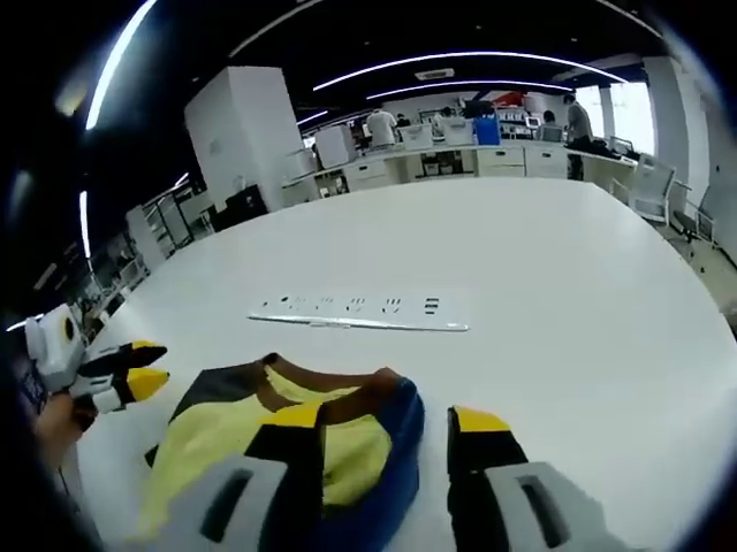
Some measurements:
Q1. Find the distance between the table located at (576, 299) and the point at (489, 143). No need to be exact. Say it as you would aloud.
A1. Two hundred two centimetres

Q2. how far away is the table located at (576, 299) from the camera in this shot
No need to be exact. Say it as you would aloud.
A2. Twenty centimetres

Q3. Distance of the point at (223, 192) from the lens? No need to be exact. Say it as you would aloud.
A3. Two hundred twenty-eight centimetres

Q4. Distance between the point at (344, 219) and the point at (385, 162) please
No need to be exact. Say it as you would aloud.
A4. One hundred fifty-nine centimetres

Q5. How far away does the point at (385, 162) sit from the point where this was shot? No need to be exact. Say it as you would aloud.
A5. One hundred eighty-four centimetres

Q6. How far does the point at (268, 250) lie from the point of view of this shot? No need to be exact. Say it as you would aloud.
A6. Fifty-three centimetres

Q7. what is distance of the point at (344, 219) to the camera
No need to be exact. Say it as you would aloud.
A7. Fifty-six centimetres

